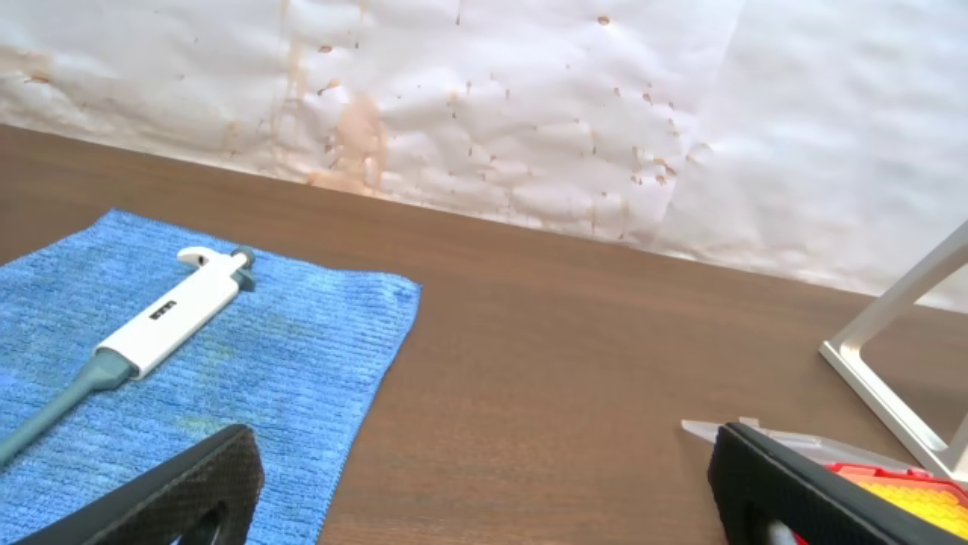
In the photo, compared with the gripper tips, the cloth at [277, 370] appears higher.
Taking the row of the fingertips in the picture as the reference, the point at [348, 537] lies below it.
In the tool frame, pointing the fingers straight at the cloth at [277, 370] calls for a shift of 145 mm left and 130 mm down.
